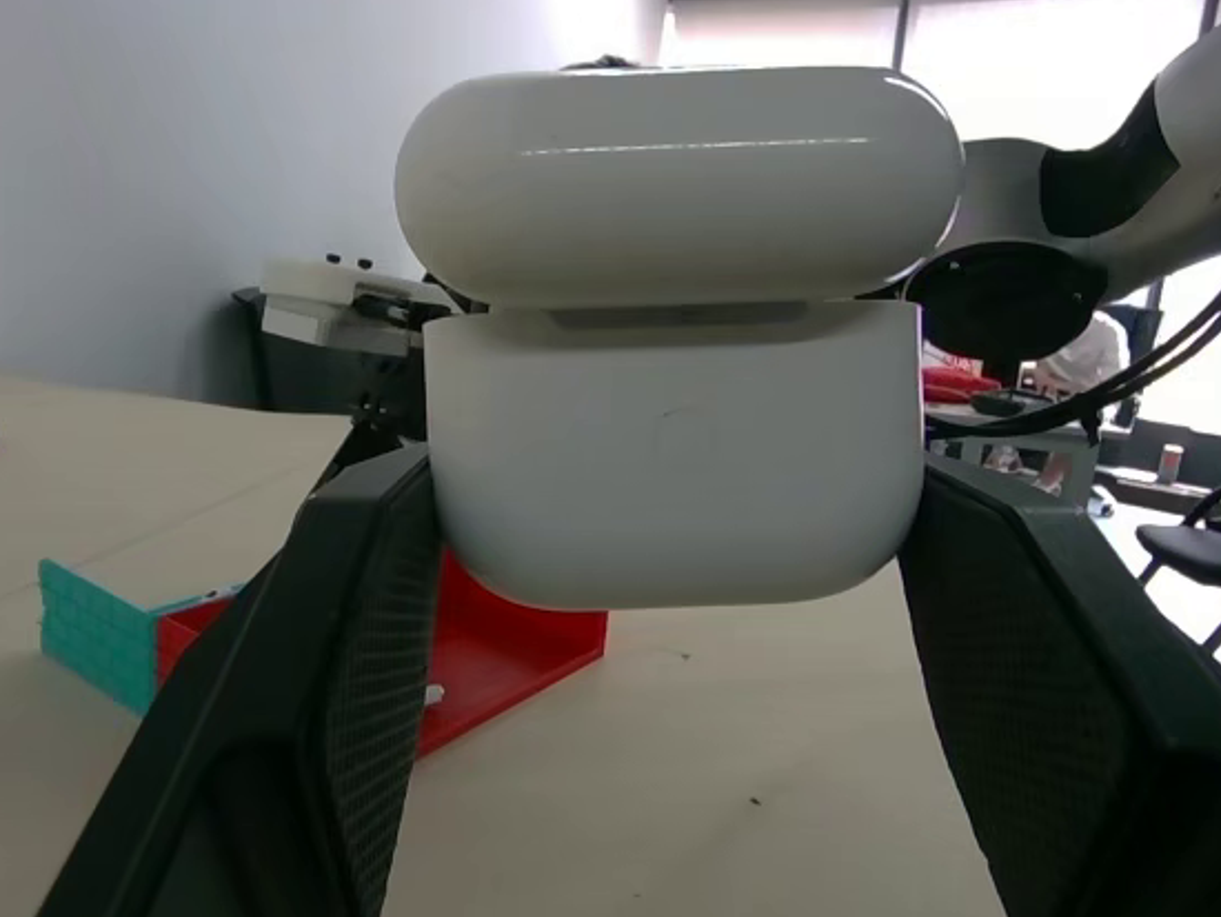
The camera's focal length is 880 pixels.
Input: Does the white case at (678, 340) measure less than 13 millimeters from side to side?
Output: No.
Input: how long is the thing, the white case at (678, 340)
Answer in mm. Leave out the unit.
Output: 50
Input: How much distance separates the camera from the white case at (678, 340) (mm)? Leave out the unit.
Output: 86
